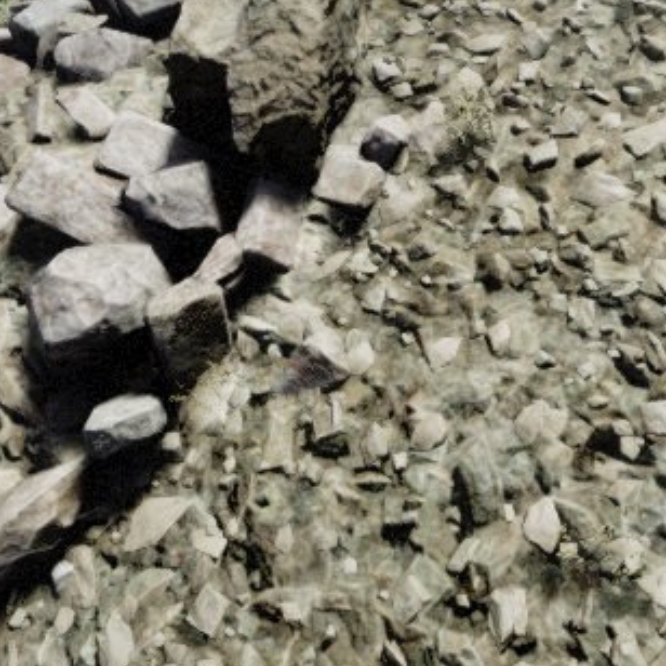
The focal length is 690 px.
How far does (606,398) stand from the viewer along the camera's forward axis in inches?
99.1

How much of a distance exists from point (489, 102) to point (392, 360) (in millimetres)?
1346

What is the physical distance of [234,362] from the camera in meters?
3.39

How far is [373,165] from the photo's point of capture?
3349 mm

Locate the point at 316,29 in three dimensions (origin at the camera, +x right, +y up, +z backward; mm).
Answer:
(-65, 1382, -3055)

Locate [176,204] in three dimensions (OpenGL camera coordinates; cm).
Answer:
(-70, 61, -331)

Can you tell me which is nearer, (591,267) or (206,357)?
(591,267)

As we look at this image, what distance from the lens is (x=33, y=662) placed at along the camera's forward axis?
3.27m

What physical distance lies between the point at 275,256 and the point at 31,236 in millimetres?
1262

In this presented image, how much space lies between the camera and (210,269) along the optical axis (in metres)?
3.21

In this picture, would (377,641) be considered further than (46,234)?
No

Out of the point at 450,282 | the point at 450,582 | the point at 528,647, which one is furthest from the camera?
the point at 450,282

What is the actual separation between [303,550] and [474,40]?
270 centimetres

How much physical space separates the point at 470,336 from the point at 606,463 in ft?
2.48

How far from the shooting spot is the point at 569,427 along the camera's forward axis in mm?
2557

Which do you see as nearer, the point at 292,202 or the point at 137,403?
the point at 137,403

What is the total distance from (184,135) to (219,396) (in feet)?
4.59

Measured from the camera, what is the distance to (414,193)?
3.35 metres

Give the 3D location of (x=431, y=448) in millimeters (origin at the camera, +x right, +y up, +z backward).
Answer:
(406, -448, -2778)

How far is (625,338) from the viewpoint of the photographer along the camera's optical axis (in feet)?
8.47

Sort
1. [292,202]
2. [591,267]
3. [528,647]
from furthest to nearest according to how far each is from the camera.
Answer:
[292,202] → [591,267] → [528,647]

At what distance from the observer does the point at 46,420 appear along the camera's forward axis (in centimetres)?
344

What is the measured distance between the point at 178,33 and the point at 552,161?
5.78 ft
